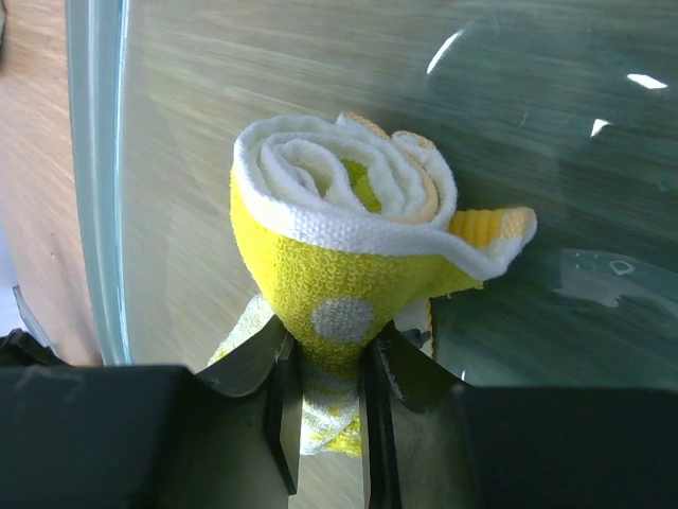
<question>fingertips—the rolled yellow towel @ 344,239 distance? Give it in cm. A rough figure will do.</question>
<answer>The fingertips are 7 centimeters from the rolled yellow towel @ 344,239.</answer>
